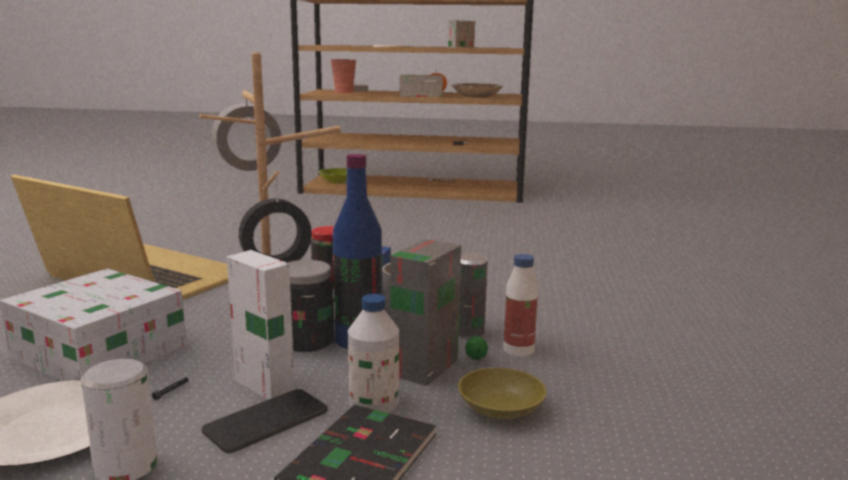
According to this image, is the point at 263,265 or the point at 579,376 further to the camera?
the point at 579,376

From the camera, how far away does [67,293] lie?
104.2 cm

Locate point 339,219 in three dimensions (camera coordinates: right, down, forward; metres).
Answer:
(-0.128, -0.031, 1.045)

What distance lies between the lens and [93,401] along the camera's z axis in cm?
71.8

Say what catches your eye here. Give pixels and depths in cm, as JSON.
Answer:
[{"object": "box", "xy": [426, 308], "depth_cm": 93.9}, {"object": "can", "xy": [119, 419], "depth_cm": 72.6}]

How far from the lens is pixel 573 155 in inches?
116.24

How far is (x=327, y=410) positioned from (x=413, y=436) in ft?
0.447

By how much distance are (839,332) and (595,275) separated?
0.448 m

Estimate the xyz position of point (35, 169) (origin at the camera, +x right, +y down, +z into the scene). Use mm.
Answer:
(-1397, -254, 2479)

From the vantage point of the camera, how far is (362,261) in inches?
41.01

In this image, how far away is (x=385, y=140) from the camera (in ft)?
7.166

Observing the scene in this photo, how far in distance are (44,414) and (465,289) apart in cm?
61.0

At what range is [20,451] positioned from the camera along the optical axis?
80.0 centimetres

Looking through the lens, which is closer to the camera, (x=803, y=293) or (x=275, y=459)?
(x=275, y=459)

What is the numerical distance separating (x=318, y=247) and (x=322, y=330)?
27.9 centimetres

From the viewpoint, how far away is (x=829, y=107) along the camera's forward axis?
3.959 meters

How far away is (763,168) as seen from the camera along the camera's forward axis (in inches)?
106.68
